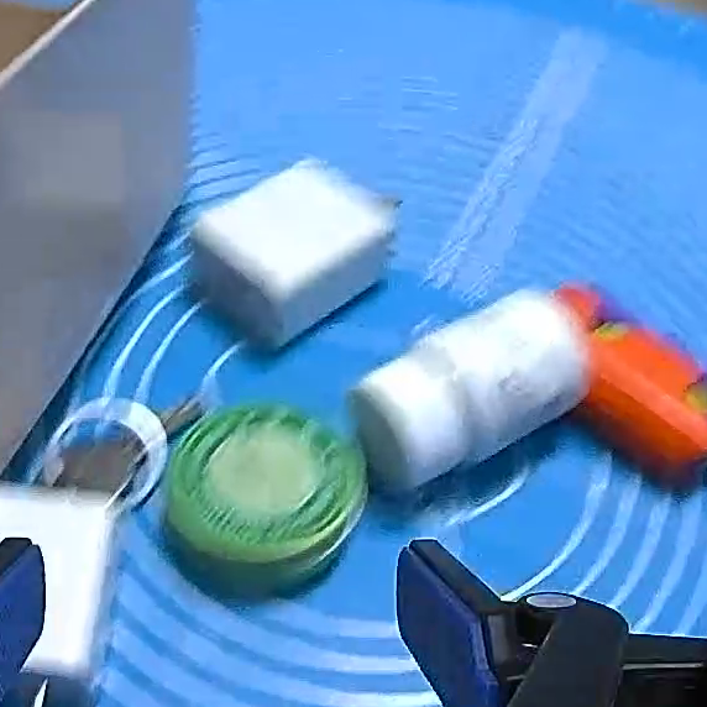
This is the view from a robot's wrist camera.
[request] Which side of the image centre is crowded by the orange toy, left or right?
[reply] right
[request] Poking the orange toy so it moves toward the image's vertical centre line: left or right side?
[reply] right
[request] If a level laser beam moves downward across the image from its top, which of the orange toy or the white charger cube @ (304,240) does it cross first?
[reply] the white charger cube
